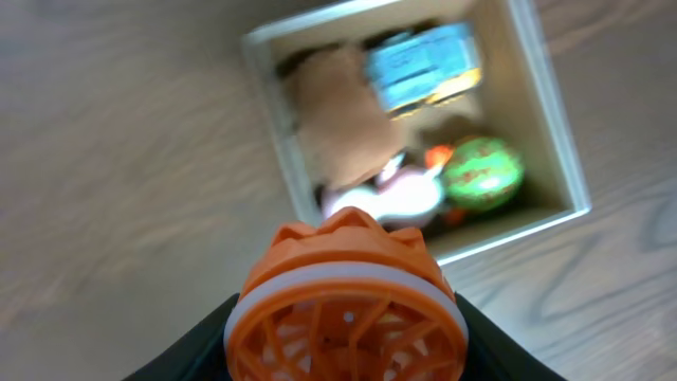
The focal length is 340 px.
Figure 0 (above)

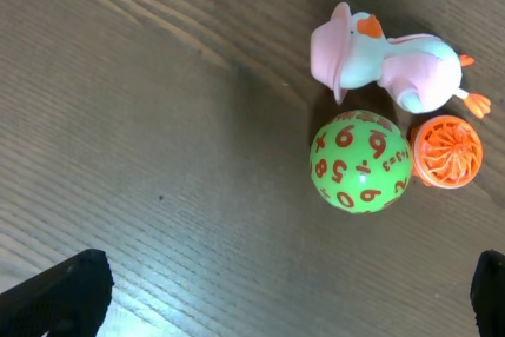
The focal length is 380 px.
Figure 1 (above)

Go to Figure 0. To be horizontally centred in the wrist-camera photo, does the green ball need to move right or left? Left
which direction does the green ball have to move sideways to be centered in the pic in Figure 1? Left
